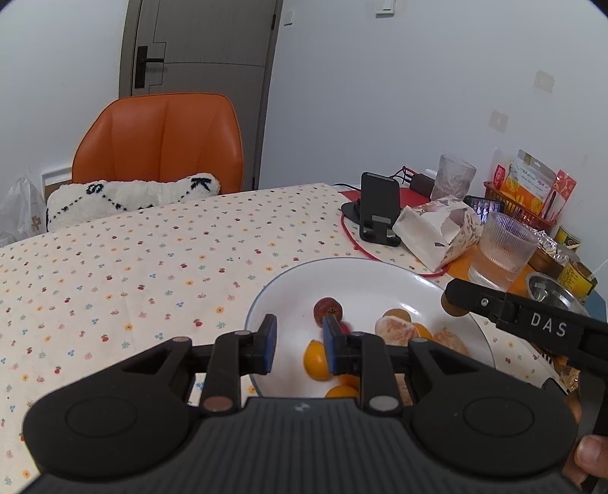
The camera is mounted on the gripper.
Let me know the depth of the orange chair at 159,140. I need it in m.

around 0.63 meters

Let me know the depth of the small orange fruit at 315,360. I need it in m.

around 0.20 meters

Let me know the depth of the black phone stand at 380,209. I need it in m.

around 0.41 meters

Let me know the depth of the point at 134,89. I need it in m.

around 1.09 meters

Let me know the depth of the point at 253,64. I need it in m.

around 1.37 meters

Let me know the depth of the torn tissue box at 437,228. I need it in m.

around 0.33 meters

